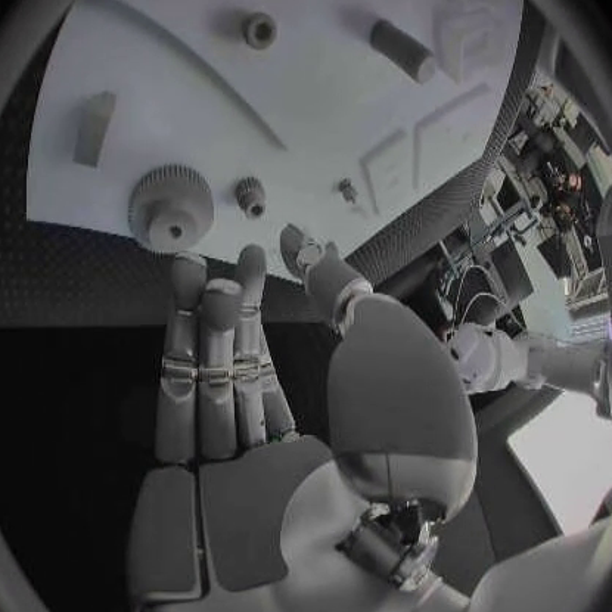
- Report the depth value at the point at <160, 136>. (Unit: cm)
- roughly 7.9 cm
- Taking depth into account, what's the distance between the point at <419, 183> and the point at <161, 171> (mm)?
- roughly 298 mm
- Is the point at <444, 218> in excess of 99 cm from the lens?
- no
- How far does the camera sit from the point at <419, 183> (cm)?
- roughly 23.9 cm
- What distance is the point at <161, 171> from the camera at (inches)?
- roughly 3.7 in
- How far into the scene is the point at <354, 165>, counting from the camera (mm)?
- roughly 176 mm
